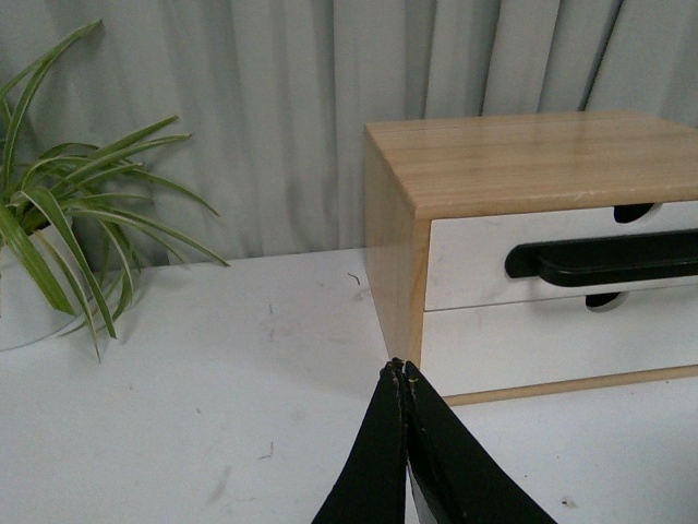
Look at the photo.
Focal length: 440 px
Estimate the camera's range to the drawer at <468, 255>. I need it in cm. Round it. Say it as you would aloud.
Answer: thirty-two centimetres
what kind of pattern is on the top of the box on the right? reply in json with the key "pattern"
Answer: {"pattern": "wood grain"}
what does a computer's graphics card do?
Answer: it works out the images that get shown on the screen.
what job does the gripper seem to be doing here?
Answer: probably opening a drawer
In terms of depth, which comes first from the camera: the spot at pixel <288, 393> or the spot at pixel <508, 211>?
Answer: the spot at pixel <508, 211>
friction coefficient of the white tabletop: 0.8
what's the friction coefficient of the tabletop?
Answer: 0.8
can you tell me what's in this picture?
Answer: a black gripper points across a white tabletop towards a small wooden unit with white drawers, with a leafy green plant on the left and a pale curtain behind.
